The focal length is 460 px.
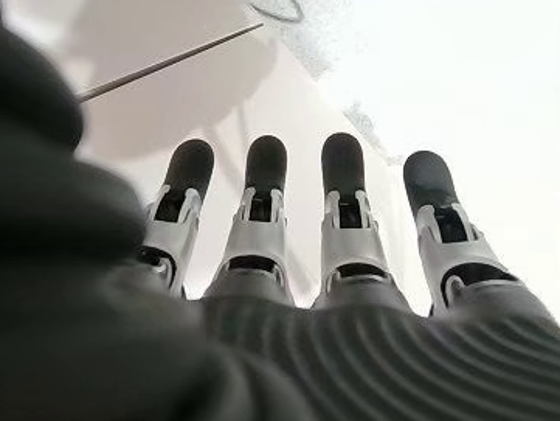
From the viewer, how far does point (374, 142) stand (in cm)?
61.7

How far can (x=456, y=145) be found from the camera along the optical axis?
604 millimetres

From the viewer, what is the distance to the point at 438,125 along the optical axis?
595mm

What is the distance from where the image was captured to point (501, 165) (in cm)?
60.9

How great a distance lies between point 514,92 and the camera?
0.567 metres

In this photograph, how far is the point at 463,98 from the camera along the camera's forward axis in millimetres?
578

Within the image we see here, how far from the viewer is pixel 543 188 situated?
0.616m

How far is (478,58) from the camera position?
0.553 metres

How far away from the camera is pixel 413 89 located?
22.79 inches
